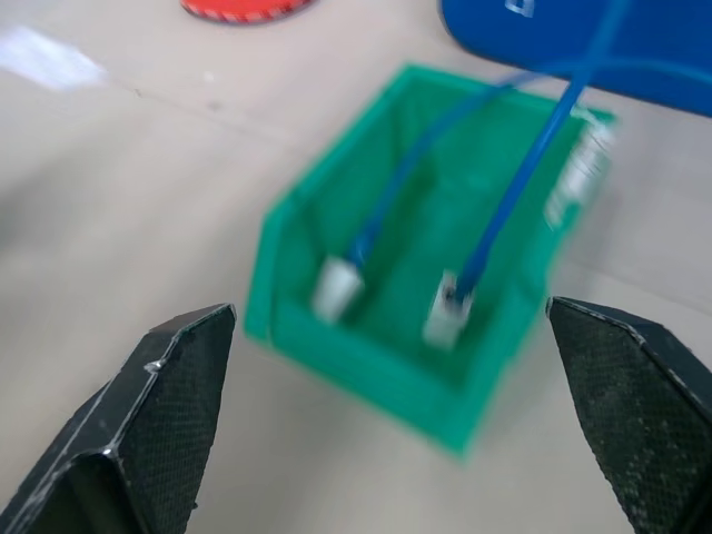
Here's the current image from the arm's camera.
Query: The white coupler at (445, 315): more than 100 mm from the lens or not? (yes/no)
Result: yes
Query: Is the surface at (269, 226) nearer the camera than the surface at (680, 481) is? (yes/no)
Result: no
Query: If you measured straight from the white coupler at (445, 315) to the surface at (688, 454) with a ruler, what would you get in millimetres? Digits only.
Result: 136
Query: ok so the surface at (249, 315) and the surface at (648, 356), which one is further away from the camera in this shot
Result: surface at (249, 315)
